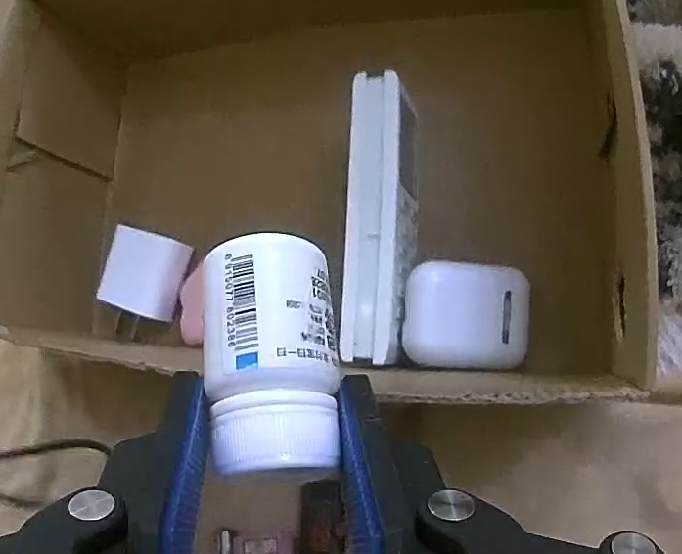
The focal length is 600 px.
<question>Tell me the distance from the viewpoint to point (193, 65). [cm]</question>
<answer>Approx. 33.4 cm</answer>
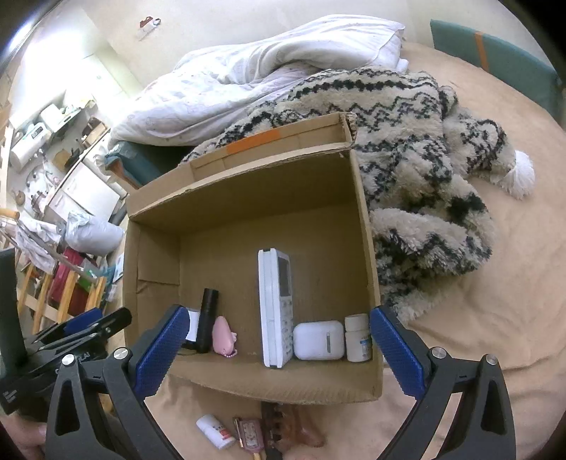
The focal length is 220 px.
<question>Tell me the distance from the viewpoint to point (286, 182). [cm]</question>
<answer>Approx. 19.7 cm</answer>
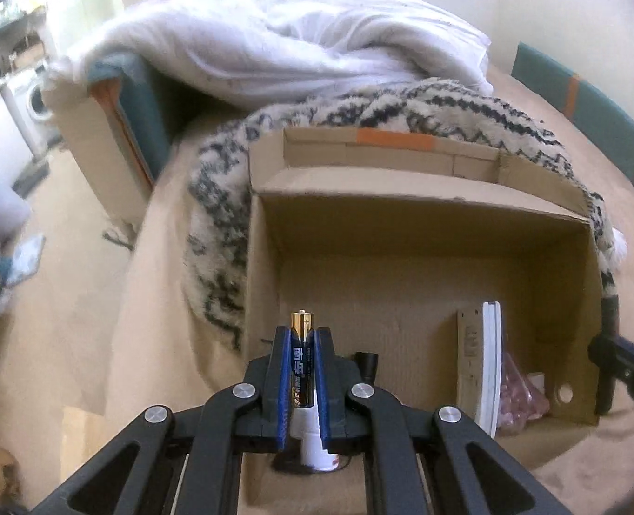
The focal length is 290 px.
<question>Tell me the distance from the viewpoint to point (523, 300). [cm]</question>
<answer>Approx. 24.6 cm</answer>
